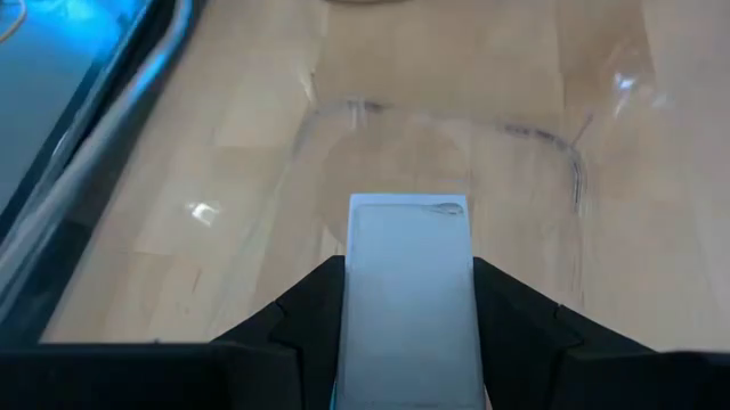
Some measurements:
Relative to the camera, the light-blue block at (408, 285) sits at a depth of 3.8 inches.
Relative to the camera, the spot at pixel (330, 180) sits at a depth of 7.5 inches.
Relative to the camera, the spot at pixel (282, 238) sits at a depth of 7.0 inches.
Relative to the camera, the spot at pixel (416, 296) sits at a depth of 3.7 inches.
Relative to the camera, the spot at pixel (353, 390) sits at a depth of 3.4 inches.
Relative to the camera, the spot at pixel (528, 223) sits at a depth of 6.5 inches.
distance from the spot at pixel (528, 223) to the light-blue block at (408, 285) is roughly 3.7 inches
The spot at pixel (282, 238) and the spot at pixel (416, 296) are 3.9 inches apart.
